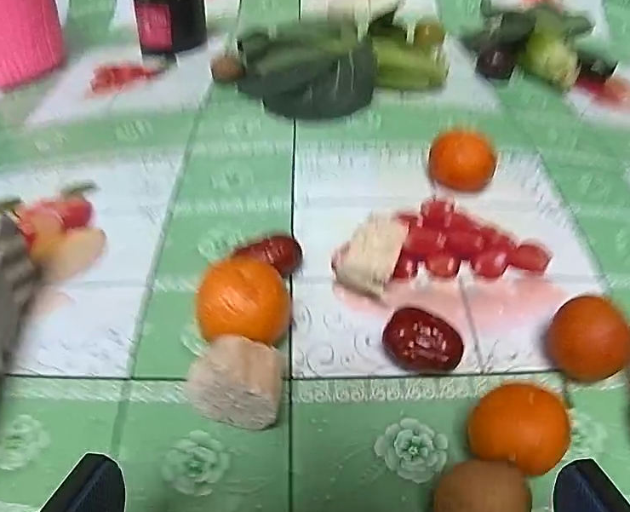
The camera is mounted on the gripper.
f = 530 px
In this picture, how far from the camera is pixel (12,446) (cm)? Along the camera's viewing axis, pixel (12,446) is 15.3cm out.
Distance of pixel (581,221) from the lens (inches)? Pixel (581,221) lies at roughly 9.4in from the camera.
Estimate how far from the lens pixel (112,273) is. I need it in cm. Pixel (112,273) sits 21.4cm from the camera.
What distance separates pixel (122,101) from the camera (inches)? The distance from the camera to pixel (122,101) is 13.3in.
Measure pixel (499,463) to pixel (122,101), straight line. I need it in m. Measured point to point, pixel (499,463) and pixel (122,101) are 0.323m apart.
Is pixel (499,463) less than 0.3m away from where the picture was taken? yes
